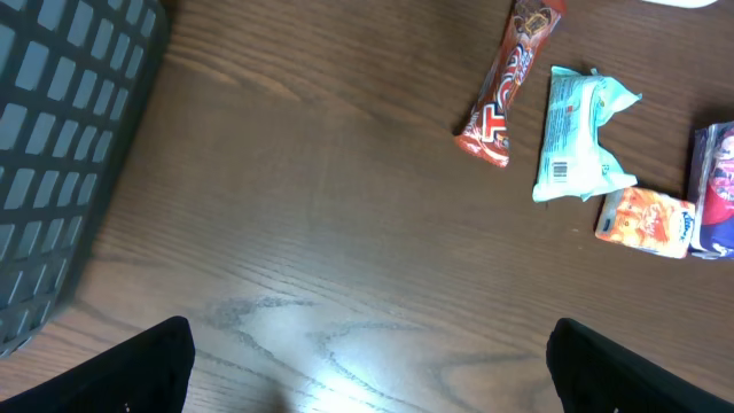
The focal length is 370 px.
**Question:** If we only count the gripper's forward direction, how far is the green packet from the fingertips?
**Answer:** 235mm

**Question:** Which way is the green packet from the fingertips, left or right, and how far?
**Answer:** right: 184mm

